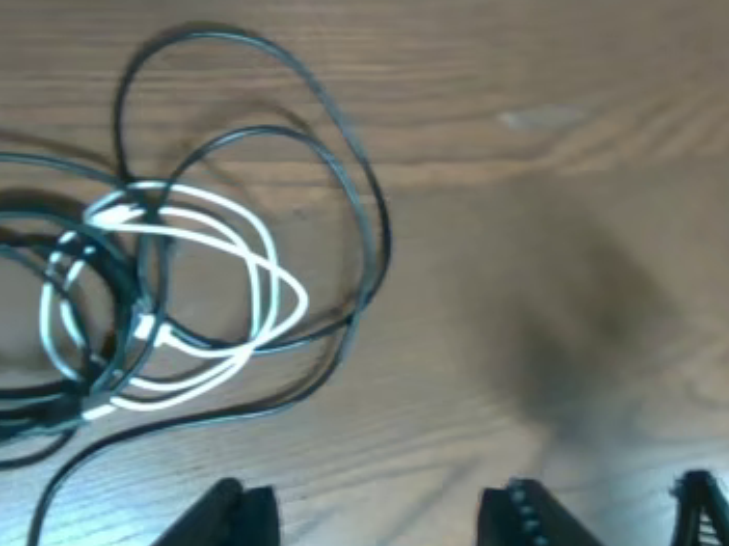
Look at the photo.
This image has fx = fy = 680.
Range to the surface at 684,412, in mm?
Close to 539 mm.
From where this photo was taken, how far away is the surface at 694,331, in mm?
It's roughly 551 mm from the lens.
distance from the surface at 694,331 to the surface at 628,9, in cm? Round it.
That's roughly 27 cm.
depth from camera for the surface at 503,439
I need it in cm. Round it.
The camera is 46 cm from the surface at 503,439.
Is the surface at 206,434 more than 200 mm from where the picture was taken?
Yes
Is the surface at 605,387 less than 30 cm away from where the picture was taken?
No
